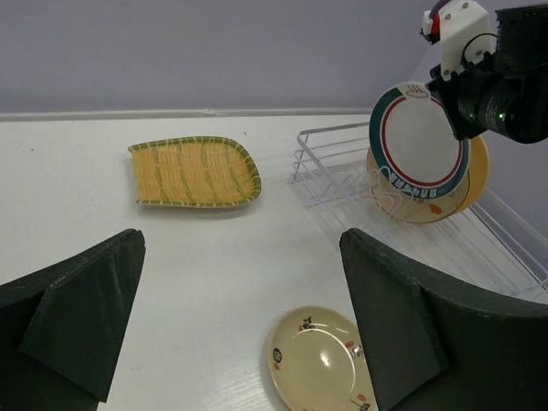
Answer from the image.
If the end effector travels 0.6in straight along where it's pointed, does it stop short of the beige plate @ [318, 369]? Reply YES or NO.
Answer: YES
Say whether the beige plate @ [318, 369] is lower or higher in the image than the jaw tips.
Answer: The beige plate @ [318, 369] is lower in the image.
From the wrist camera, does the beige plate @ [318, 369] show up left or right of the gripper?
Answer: The answer is right.
